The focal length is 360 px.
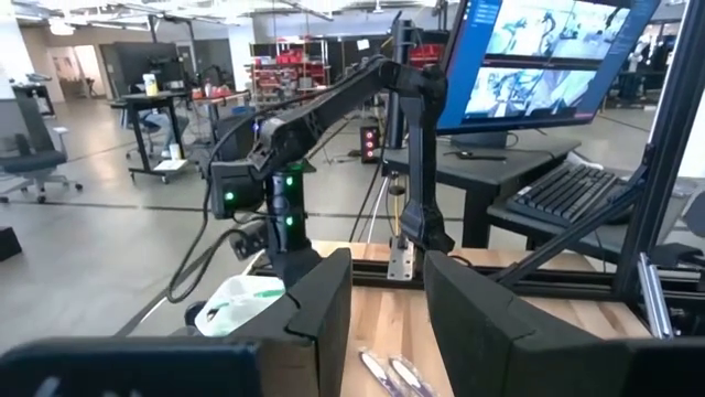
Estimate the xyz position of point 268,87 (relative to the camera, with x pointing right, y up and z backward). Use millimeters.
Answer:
(-1318, 1721, -5370)

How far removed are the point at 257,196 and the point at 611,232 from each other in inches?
29.68

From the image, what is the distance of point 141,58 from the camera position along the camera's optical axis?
3496 millimetres

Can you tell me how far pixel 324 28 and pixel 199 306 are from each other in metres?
5.36

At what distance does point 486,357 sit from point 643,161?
2.282 ft

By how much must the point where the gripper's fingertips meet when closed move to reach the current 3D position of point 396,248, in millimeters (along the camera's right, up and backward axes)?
(82, -88, -708)

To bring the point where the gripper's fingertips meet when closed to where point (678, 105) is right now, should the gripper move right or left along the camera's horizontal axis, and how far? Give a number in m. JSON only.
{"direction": "right", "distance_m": 0.468}

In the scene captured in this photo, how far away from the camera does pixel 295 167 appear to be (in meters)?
0.51

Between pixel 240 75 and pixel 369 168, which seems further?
pixel 240 75

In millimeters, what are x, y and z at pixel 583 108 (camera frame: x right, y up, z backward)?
(749, 306, -1163)

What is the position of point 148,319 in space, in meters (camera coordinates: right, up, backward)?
(-1.115, -0.630, -1.901)

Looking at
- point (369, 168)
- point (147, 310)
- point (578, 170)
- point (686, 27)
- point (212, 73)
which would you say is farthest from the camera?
point (212, 73)

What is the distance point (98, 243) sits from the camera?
2.69 metres

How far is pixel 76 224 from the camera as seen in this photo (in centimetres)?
300.1

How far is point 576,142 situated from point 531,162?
35.3 cm

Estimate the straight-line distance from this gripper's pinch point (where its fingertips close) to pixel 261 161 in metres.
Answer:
0.41

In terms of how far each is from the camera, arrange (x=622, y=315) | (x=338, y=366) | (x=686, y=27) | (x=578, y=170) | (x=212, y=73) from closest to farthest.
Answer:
(x=338, y=366)
(x=686, y=27)
(x=622, y=315)
(x=578, y=170)
(x=212, y=73)

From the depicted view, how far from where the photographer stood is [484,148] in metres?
1.13

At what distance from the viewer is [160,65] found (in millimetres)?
3585

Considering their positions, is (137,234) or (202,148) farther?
(202,148)

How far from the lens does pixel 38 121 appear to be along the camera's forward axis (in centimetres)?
352.1

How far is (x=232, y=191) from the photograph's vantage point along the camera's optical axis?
1.559 feet

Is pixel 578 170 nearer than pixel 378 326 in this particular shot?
No

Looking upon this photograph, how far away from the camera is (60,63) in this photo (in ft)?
15.66

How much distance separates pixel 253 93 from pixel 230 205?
5282mm

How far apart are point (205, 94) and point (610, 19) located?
455.9 cm

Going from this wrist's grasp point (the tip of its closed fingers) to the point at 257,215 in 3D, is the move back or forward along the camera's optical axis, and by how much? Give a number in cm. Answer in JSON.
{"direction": "forward", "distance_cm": 41.9}
